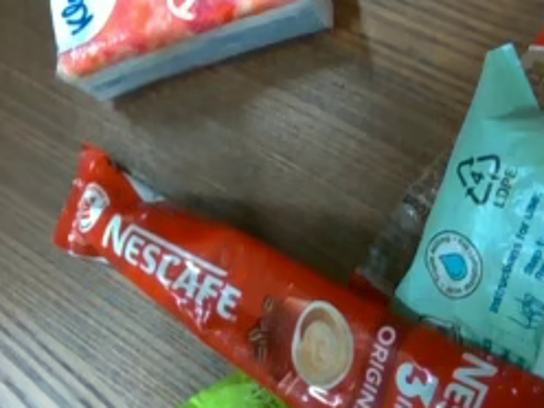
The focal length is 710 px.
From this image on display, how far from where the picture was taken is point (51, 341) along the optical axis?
8.47 inches

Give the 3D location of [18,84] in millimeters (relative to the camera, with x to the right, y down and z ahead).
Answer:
(-85, -40, 232)

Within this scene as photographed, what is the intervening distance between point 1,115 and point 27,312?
67mm

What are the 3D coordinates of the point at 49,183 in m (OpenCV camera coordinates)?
(-0.071, -0.007, 0.223)

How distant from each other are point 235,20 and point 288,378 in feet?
0.29

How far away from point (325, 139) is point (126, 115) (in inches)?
2.51

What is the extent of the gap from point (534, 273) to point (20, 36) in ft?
0.60

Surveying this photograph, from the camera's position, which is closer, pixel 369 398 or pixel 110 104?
pixel 369 398

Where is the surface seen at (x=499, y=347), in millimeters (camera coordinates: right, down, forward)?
(41, 26, 132)

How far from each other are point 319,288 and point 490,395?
0.04 metres

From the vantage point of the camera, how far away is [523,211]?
126 mm

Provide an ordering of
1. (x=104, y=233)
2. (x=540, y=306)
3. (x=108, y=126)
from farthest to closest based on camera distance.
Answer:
(x=108, y=126), (x=104, y=233), (x=540, y=306)

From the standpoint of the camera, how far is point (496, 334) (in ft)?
0.43

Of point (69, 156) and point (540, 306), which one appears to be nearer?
point (540, 306)

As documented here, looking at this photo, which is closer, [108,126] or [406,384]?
[406,384]

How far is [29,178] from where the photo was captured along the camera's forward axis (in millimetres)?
226

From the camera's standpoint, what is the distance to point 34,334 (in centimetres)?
21.8

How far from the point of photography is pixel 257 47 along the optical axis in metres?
0.20

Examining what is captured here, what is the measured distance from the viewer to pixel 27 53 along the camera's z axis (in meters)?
0.23

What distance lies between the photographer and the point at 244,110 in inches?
7.98

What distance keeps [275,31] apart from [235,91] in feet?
0.08

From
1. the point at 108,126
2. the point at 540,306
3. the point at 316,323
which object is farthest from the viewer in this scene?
the point at 108,126

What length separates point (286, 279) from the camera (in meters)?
0.16
